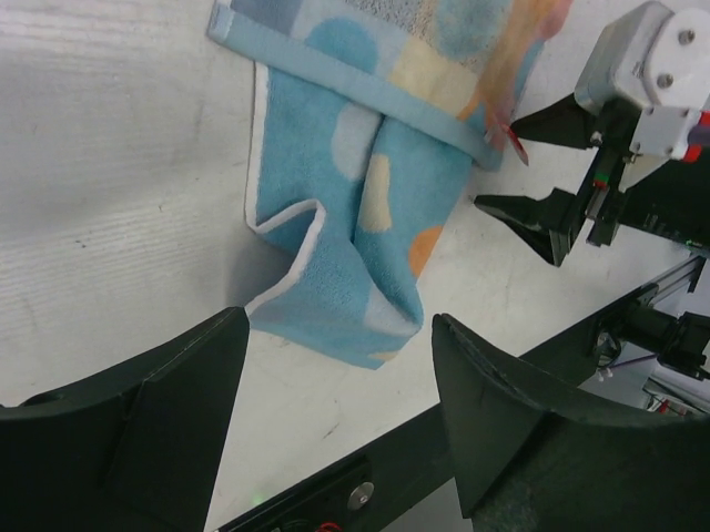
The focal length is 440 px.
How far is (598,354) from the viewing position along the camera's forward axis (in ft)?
2.166

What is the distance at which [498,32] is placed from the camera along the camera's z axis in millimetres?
288

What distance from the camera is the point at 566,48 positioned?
35.8 centimetres

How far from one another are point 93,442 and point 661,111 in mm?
235

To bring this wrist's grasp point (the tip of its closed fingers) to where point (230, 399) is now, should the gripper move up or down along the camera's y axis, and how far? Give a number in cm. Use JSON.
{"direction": "down", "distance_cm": 2.2}

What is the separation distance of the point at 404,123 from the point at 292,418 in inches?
8.64

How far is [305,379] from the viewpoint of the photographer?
0.314 metres

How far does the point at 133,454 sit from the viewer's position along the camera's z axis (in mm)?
76

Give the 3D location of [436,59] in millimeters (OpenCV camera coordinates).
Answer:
(53, -133, 273)

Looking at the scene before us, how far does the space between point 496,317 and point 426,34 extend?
0.925 ft

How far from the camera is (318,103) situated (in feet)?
0.796

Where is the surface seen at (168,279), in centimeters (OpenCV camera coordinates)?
(-9.6, 0.5, 22.7)

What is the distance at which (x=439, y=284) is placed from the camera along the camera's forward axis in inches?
14.50

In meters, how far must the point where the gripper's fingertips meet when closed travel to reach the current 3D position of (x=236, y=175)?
0.119

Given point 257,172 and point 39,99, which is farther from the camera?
point 257,172

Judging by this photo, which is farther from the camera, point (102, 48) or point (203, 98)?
point (203, 98)

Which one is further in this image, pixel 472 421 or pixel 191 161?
pixel 191 161

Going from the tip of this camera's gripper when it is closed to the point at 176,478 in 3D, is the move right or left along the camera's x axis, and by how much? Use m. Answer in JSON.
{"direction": "left", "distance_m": 0.033}

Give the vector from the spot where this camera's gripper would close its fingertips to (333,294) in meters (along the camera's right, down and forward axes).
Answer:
(-0.005, -0.005, 0.078)

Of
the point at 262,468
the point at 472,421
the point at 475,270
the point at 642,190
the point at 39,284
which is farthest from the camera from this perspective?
the point at 475,270

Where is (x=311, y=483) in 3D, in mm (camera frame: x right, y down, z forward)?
(-35, 177, 361)

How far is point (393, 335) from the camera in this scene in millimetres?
266

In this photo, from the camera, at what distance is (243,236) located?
0.803ft

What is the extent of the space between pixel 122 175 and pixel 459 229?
0.824 feet

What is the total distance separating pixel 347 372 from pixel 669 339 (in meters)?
0.520

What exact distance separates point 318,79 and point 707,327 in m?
0.616

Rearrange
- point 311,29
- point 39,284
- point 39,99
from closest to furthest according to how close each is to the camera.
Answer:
point 39,99 < point 39,284 < point 311,29
